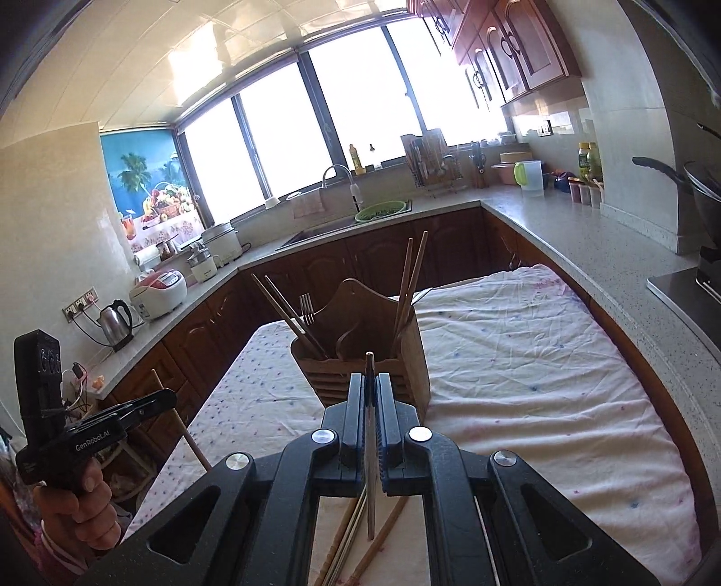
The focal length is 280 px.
Between the surface at (224, 379) and the surface at (206, 224), the one lying at greater depth is the surface at (206, 224).
Weighing the surface at (218, 341) against the surface at (264, 148) for camera distance, the nearer is the surface at (218, 341).
The surface at (236, 222) and the surface at (224, 379) are 190 cm apart.
Compared with the surface at (200, 263), the surface at (236, 222) is farther from the lens by 55 cm.
In the real scene, the surface at (264, 148) and the surface at (218, 341) are separated by 157 cm, point to point.
Looking through the camera, the surface at (579, 223) is about 60 cm away.
The vector from the surface at (206, 224) to the surface at (200, 263) has a length of 91 cm.
